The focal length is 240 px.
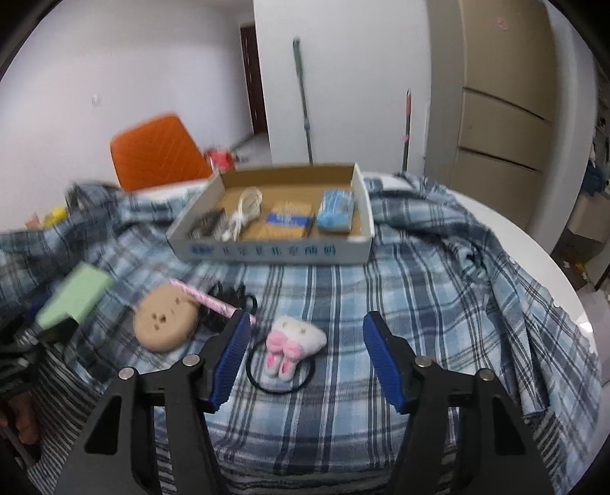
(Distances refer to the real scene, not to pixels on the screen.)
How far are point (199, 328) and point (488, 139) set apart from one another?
1.060 meters

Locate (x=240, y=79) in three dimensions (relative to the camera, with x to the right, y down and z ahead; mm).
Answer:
(-1042, -2891, 2959)

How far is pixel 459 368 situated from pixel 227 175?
427mm

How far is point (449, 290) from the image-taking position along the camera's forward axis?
21.5 cm

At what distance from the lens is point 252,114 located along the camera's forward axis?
353.9cm

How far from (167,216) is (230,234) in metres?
0.142

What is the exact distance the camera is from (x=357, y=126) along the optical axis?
3.850ft

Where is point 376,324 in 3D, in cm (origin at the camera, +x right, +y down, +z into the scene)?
(3.3, 3.2, 9.9)

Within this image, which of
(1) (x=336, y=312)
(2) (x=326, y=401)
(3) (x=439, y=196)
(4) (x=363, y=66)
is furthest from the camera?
(4) (x=363, y=66)

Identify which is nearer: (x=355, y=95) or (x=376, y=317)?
(x=376, y=317)

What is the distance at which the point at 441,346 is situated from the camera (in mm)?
168

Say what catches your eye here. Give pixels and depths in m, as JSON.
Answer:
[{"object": "blue plaid cloth", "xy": [419, 297], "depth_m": 0.213}, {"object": "orange chair", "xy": [156, 152], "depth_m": 0.757}, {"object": "plaid blanket", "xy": [438, 289], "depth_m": 0.219}]

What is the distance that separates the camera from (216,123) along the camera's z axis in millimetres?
2684

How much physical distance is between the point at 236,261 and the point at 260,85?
4.091 m

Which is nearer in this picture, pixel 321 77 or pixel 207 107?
pixel 321 77

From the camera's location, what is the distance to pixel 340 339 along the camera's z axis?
0.189 meters

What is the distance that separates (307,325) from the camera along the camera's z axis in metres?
0.177

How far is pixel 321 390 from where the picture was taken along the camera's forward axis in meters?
0.156
